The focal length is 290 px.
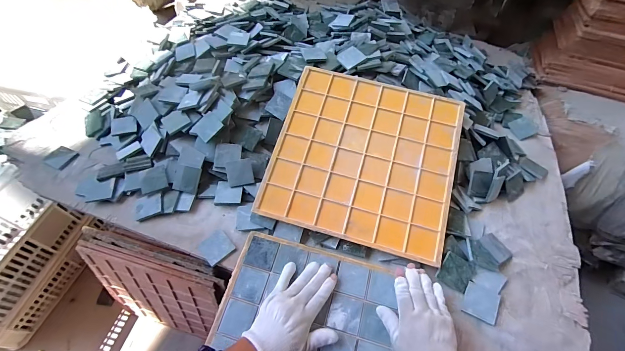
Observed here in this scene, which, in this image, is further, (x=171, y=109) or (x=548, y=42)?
(x=548, y=42)

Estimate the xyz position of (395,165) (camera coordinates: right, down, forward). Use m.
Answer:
(0.155, -0.019, 0.541)

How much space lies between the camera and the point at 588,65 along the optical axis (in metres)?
0.819

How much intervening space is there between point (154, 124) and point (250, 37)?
316 mm

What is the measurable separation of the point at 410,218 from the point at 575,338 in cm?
29.0

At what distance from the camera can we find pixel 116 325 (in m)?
0.845

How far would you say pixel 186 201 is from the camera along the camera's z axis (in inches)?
21.97

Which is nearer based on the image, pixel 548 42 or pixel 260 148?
pixel 260 148

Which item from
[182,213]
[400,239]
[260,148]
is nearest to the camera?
[400,239]

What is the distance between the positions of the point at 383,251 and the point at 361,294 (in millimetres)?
84

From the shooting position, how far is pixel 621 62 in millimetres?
780

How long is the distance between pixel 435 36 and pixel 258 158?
611 millimetres

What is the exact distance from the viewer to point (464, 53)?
780mm

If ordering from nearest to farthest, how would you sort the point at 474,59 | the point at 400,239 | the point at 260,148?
the point at 400,239 < the point at 260,148 < the point at 474,59

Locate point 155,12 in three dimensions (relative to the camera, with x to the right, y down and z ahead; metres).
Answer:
(-0.916, -0.957, 1.688)

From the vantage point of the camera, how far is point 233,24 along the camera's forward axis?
2.421 feet

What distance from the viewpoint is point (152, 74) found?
708mm

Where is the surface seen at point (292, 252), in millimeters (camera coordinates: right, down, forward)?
(-35, 134, 501)

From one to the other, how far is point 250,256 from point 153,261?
11.38 inches

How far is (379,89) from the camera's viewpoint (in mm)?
592

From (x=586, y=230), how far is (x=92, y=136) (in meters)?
1.370

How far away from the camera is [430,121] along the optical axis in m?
0.564

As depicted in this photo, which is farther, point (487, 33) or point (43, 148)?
point (487, 33)
